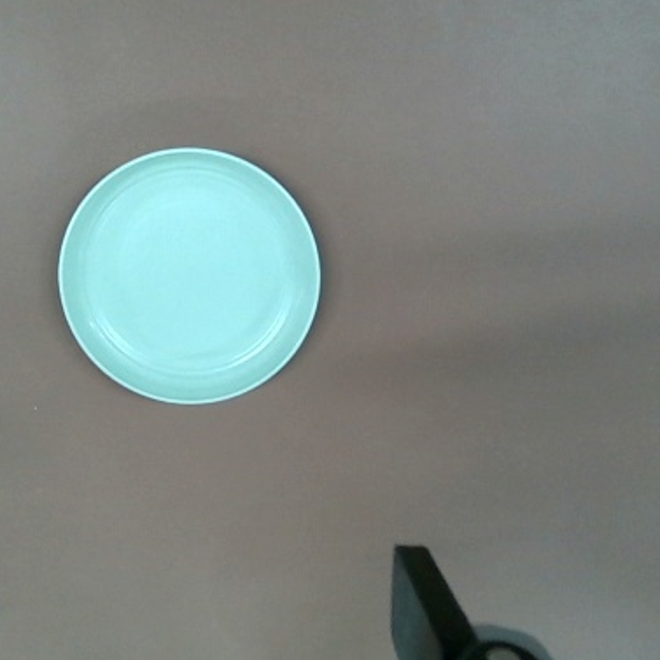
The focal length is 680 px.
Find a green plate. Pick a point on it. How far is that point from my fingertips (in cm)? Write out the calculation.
Where the fingertips would meet: at (199, 561), depth ≈ 16.4 cm
Green plate: at (191, 273), depth ≈ 53.5 cm
Forward = object depth - fingertip depth = 53.5 - 16.4 = 37.1 cm
Right of the fingertips ≈ -3.1 cm
Down from the fingertips ≈ -9.2 cm
Straight-line distance = sqrt(forward^2 + right^2 + down^2) = sqrt(37.1^2 + (-3.1)^2 + (-9.2)^2) = 38.3 cm
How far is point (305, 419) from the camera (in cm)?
57.2
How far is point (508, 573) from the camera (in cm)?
61.2
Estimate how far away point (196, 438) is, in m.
0.573
